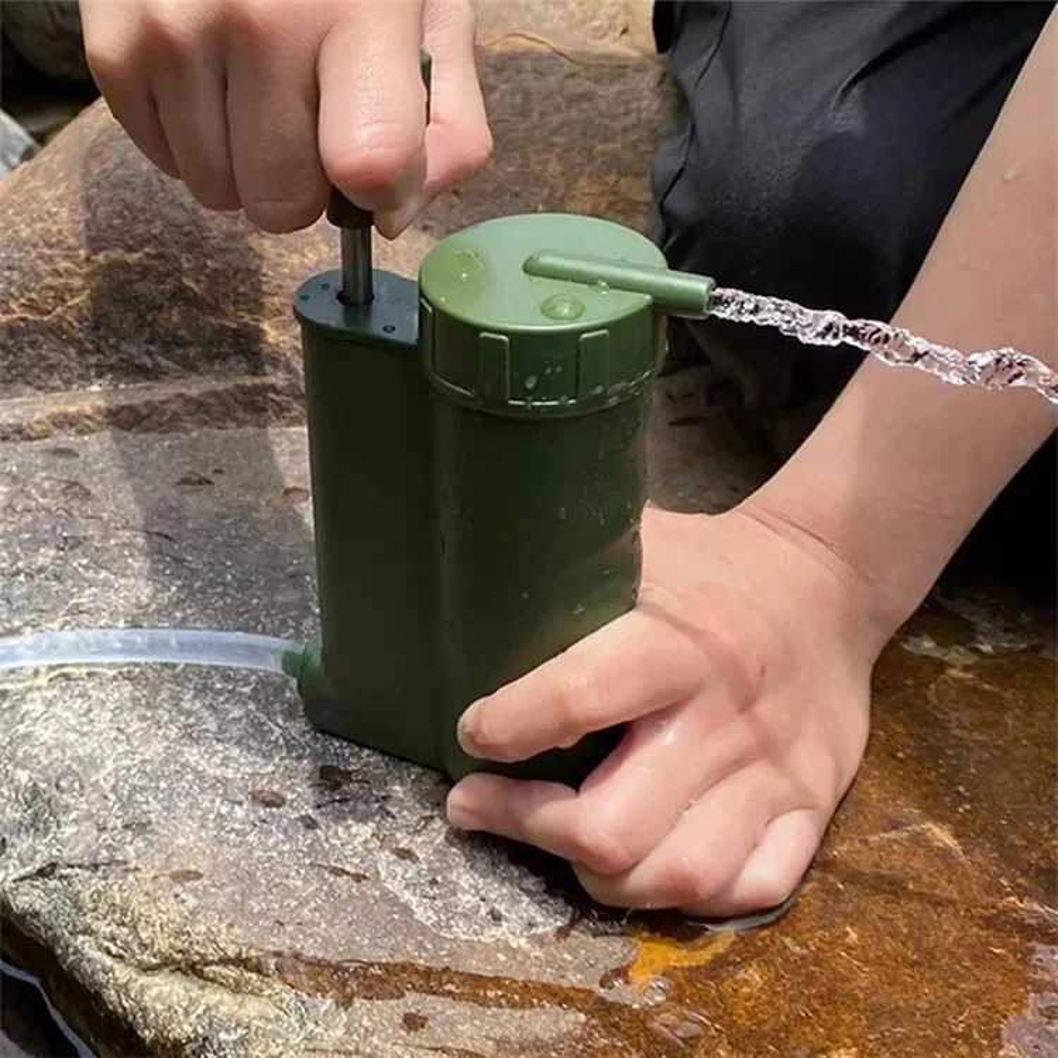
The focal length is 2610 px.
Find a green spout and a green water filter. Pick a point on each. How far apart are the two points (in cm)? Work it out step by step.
Green spout: pixel (628, 280), depth ≈ 68.3 cm
Green water filter: pixel (477, 473), depth ≈ 70.1 cm
Gap across the image ≈ 6.4 cm
Depth gap = 70.1 - 68.3 = 1.8 cm
Total distance = √(gap across the image² + depth gap²) = √(6.4² + 1.8²) = 6.6 cm
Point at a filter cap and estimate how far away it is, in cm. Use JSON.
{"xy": [538, 318], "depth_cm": 67.2}
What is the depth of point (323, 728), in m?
0.792
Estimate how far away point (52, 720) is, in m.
0.789
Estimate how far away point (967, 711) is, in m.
0.834
